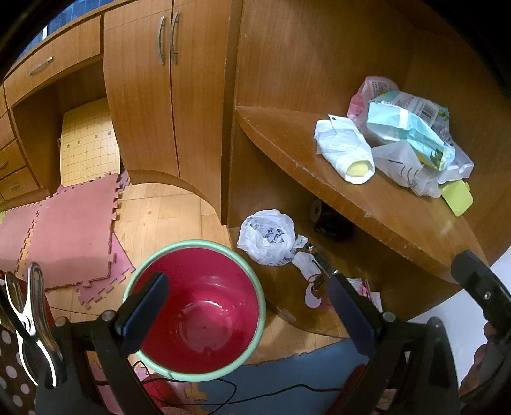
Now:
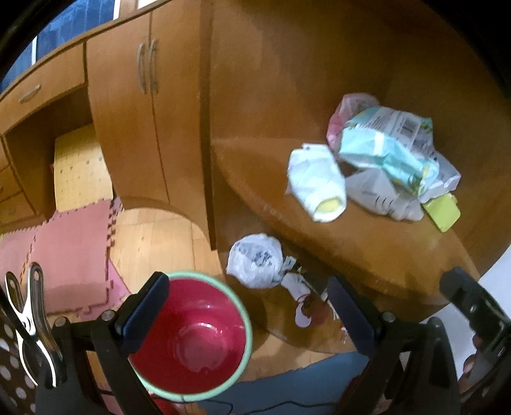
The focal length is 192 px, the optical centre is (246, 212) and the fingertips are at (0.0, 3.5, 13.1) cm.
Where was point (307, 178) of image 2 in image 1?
[336, 143]
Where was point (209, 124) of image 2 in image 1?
[234, 91]
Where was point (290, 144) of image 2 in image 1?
[313, 117]
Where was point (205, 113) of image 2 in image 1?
[230, 80]
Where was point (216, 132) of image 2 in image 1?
[240, 99]
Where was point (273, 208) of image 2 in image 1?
[304, 166]
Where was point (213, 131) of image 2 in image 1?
[237, 98]
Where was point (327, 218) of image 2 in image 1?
[358, 181]
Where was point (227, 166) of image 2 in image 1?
[255, 128]
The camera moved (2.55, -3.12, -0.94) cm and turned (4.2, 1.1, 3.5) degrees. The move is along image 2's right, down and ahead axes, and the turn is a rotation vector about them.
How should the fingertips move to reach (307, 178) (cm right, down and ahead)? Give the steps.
Same point in image 1: (336, 143)
Lens distortion: too large to triangulate
Estimated depth ≈ 20.2 cm
Right of the camera ≈ 6.8 cm
Down from the camera ≈ -3.8 cm
From the fingertips = (right, down, depth) - fingertips = (6.8, -3.8, 20.2) - (0.0, 3.5, 13.1) = (6.8, -7.3, 7.1) cm
Between the fingers? no
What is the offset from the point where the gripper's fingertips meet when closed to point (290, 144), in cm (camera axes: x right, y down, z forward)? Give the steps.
Same point in image 1: (313, 117)
Lens distortion: too large to triangulate
Estimated depth ≈ 30.9 cm
Right of the camera ≈ 7.6 cm
Down from the camera ≈ -11.7 cm
From the fingertips = (right, down, depth) - fingertips = (7.6, -11.7, 30.9) - (0.0, 3.5, 13.1) = (7.6, -15.2, 17.8) cm
Between the fingers? no
